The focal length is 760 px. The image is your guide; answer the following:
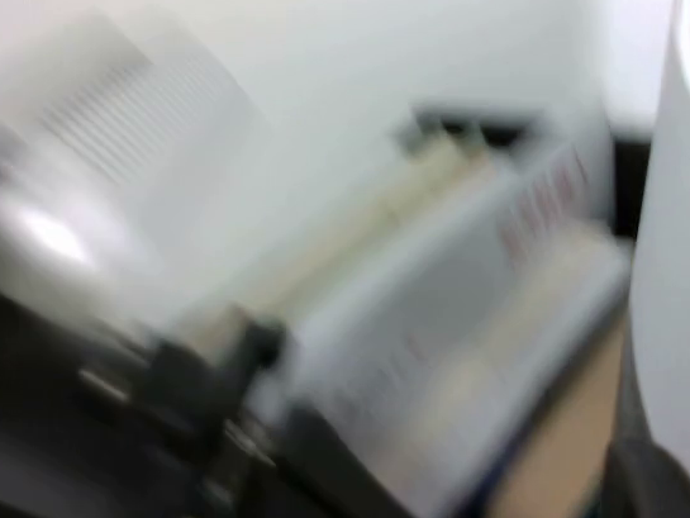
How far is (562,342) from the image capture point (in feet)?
0.91

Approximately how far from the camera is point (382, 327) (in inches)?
9.34

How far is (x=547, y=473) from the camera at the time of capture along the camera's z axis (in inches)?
9.54

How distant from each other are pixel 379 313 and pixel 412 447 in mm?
48

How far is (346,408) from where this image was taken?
0.751 feet

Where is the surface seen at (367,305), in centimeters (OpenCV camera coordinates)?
(0.7, 1.4, 23.3)

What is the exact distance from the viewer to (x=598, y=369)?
10.86 inches

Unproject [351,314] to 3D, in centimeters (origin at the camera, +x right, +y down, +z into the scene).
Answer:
(0.2, 1.7, 23.0)

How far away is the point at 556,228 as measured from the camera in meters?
0.31

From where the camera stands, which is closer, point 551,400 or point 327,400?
point 327,400

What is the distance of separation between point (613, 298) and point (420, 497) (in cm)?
11.9

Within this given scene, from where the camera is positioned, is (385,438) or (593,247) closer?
(385,438)

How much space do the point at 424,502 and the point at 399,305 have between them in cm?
6.0

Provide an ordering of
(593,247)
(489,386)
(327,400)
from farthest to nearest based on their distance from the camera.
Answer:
(593,247) → (489,386) → (327,400)

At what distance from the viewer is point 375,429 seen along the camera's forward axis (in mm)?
239

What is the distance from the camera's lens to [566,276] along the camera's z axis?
306 mm

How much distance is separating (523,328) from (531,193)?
0.05 m

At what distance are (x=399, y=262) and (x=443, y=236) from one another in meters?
0.02

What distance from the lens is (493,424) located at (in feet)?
0.82

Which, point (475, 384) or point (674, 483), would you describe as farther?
point (475, 384)

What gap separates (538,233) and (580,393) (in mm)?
66

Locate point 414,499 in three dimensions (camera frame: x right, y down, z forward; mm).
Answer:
(21, 74, 232)

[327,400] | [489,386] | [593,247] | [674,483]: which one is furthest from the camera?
[593,247]
